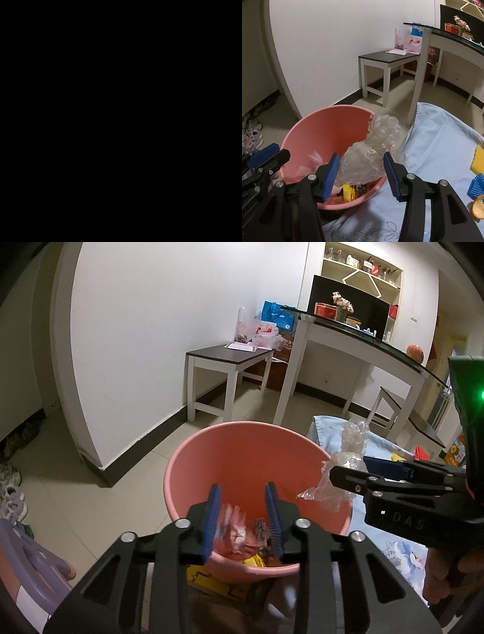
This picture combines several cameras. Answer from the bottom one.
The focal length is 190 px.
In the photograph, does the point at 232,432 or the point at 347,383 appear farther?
the point at 347,383

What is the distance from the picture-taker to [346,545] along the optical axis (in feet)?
0.212

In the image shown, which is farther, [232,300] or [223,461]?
[232,300]

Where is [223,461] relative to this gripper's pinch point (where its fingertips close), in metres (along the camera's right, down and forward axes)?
(-0.030, -0.002, 0.166)

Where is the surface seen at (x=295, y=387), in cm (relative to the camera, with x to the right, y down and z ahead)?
(56.5, -57.0, 187.6)

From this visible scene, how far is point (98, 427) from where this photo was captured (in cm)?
54.2

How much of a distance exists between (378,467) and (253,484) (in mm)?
227

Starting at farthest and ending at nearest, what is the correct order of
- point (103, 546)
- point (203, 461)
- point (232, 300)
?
point (232, 300)
point (103, 546)
point (203, 461)

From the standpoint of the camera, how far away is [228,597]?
0.253 metres

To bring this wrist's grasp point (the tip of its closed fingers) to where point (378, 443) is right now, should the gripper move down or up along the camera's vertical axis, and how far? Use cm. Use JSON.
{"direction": "up", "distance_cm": 2.9}

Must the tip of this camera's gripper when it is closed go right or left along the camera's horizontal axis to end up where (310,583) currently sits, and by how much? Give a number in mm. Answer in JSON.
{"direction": "right", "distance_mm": 22}

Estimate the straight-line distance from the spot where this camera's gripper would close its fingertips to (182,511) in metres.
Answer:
0.103

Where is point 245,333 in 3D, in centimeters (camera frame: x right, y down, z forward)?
(1.9, -92.8, 141.9)

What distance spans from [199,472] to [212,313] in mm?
1100

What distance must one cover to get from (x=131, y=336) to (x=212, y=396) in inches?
35.14

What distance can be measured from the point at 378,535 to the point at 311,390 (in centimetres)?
186.0

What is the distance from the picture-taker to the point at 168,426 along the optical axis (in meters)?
0.979

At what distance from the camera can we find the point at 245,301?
1.248m

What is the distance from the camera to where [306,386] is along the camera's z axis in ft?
5.999

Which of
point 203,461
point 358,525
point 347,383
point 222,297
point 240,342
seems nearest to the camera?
point 358,525

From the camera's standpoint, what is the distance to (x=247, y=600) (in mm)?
251

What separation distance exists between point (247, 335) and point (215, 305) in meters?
0.545

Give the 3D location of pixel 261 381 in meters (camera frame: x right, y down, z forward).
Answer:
(0.183, -0.589, 1.767)

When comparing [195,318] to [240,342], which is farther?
[240,342]

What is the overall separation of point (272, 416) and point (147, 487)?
101.4 cm

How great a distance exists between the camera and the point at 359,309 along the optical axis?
3.374 ft

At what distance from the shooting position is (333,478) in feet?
0.487
